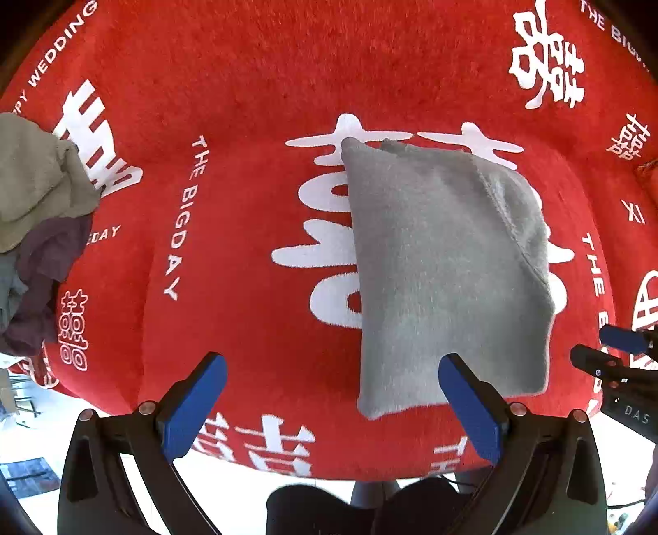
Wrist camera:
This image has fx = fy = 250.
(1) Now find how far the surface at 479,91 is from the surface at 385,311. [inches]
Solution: 13.5 inches
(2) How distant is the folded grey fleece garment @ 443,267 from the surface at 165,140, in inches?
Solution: 18.5 inches
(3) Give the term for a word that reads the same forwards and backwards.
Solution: Palindrome
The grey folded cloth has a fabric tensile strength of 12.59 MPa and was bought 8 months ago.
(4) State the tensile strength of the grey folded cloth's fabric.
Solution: The fabric's tensile strength is 12.59 MPa.
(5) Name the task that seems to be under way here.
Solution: Folding clothes
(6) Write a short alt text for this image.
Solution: Robot grippers beside a folded cloth on a red wedding-themed cover.
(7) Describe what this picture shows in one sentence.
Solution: A folded grey cloth lies on a red surface printed with white Chinese characters and English wedding phrases, with black and blue robot grippers in front and a pile of clothes at the left.
